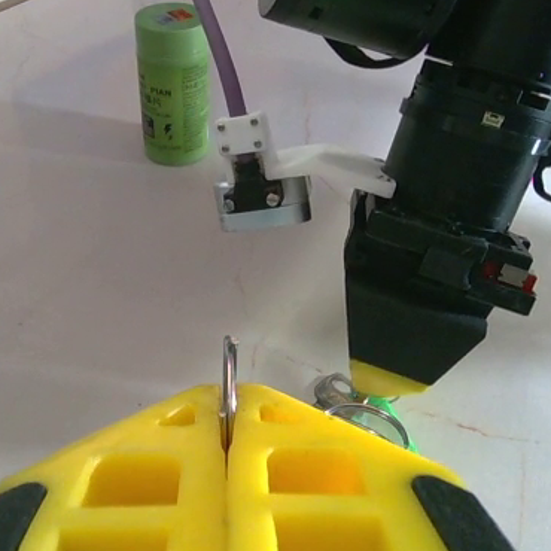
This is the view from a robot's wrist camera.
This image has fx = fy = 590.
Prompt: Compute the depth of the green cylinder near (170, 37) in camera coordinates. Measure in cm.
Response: 37.4

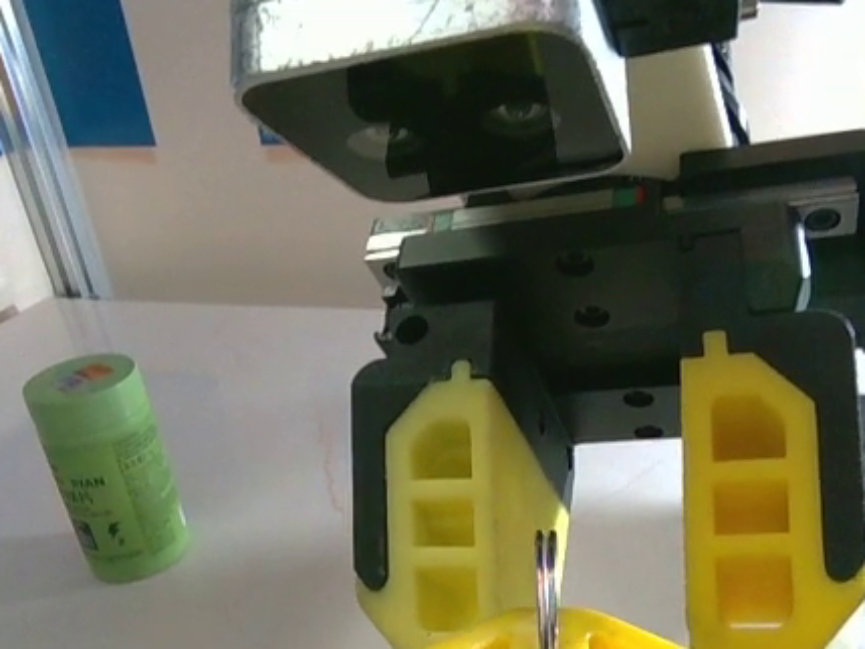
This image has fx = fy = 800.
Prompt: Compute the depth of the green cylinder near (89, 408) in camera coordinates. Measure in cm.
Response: 35.8

